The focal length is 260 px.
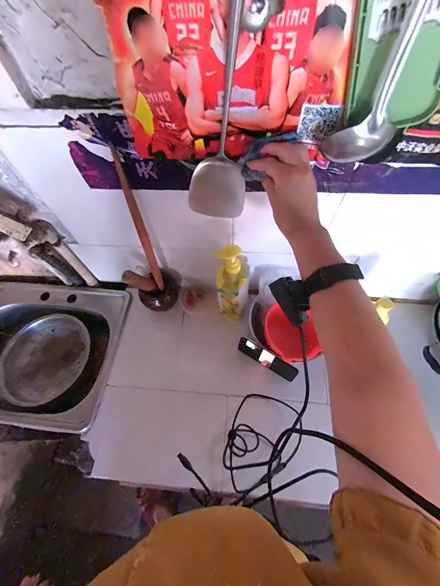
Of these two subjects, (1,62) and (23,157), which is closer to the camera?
(1,62)

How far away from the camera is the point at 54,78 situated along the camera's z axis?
0.343m

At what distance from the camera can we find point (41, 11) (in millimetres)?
290

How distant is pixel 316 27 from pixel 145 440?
0.808 metres

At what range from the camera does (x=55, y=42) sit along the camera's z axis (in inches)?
12.32

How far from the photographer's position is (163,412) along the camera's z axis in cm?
68.2

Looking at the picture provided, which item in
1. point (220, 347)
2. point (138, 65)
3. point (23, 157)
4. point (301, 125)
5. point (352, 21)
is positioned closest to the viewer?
point (352, 21)

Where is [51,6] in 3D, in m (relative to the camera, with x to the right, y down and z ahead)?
(-0.188, -0.319, 0.286)

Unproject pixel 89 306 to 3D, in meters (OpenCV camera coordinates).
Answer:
(-0.416, 0.042, 0.821)

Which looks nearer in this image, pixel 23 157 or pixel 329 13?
pixel 329 13

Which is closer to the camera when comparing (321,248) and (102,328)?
(321,248)

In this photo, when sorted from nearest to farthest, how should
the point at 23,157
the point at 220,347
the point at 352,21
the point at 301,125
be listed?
the point at 352,21
the point at 301,125
the point at 23,157
the point at 220,347

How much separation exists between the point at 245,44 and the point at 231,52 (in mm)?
24

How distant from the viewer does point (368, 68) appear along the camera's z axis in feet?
0.957

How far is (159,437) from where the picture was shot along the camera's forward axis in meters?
0.653

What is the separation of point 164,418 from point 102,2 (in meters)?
0.755

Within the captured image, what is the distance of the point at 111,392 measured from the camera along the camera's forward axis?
2.231 ft

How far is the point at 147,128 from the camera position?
0.377 meters

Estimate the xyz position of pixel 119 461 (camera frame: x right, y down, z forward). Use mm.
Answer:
(-242, 404, 617)

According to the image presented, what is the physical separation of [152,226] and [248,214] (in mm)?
220

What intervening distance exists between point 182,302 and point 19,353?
1.755 feet

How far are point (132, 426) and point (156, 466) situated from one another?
11.2 cm

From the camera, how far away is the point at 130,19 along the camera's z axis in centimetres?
28.0
